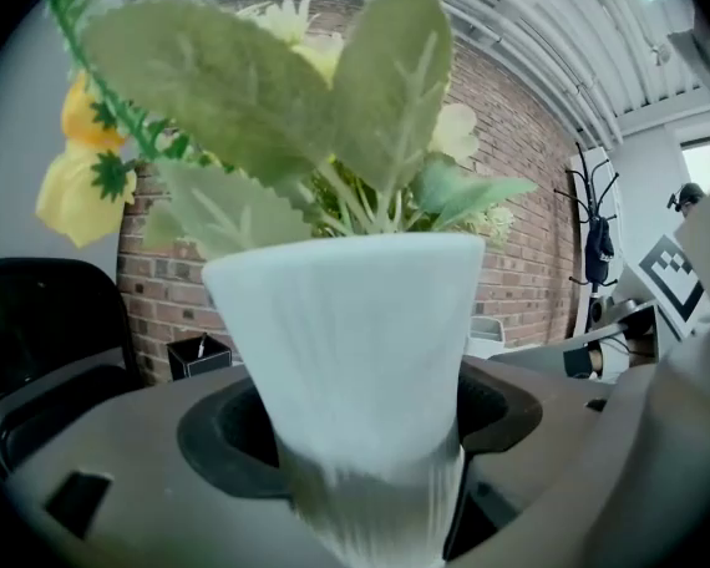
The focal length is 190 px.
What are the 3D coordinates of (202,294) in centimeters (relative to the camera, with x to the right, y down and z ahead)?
(-41.2, 3.4, 43.6)

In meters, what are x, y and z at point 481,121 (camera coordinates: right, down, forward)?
(0.556, -0.718, 0.557)

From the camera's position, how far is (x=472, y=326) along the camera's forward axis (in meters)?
0.491

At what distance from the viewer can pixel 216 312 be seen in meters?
0.447

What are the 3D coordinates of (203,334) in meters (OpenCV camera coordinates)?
(-0.311, 0.107, 0.328)

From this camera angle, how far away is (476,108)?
54.8cm

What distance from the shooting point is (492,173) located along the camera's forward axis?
585 millimetres

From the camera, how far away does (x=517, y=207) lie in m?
0.629

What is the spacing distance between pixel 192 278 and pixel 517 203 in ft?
4.041

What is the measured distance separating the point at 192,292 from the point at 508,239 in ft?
3.661

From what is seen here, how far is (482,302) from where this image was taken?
0.620m

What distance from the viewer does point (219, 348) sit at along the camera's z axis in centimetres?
30.9

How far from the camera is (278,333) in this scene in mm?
45

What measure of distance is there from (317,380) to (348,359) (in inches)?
0.43

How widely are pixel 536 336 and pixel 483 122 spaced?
1.099 meters

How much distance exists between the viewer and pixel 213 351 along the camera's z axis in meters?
0.313
